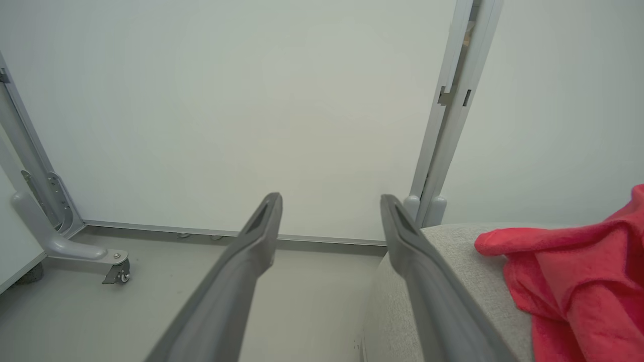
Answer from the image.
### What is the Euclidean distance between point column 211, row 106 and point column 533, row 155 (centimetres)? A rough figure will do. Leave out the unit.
77

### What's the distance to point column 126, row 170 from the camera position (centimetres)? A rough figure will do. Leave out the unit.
67

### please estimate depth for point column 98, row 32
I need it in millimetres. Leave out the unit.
505

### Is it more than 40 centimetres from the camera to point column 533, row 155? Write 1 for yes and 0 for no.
1

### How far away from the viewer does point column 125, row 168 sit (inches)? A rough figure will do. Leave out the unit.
26

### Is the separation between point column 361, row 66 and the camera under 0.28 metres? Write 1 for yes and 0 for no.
0

